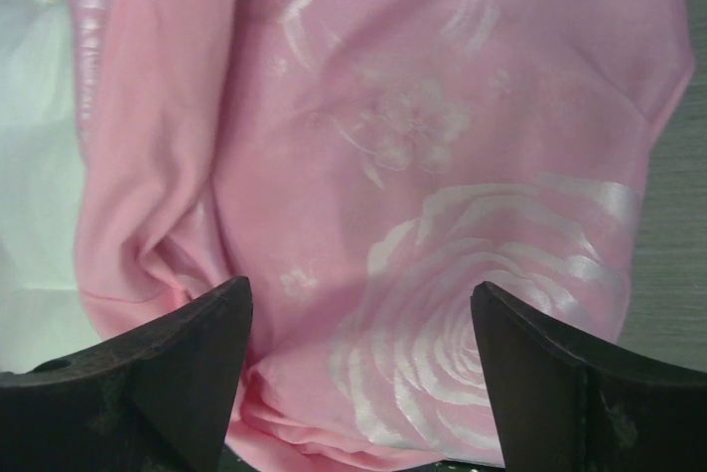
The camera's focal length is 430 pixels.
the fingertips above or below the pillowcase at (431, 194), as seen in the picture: below
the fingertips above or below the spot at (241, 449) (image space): above
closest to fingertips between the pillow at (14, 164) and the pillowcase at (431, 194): the pillowcase
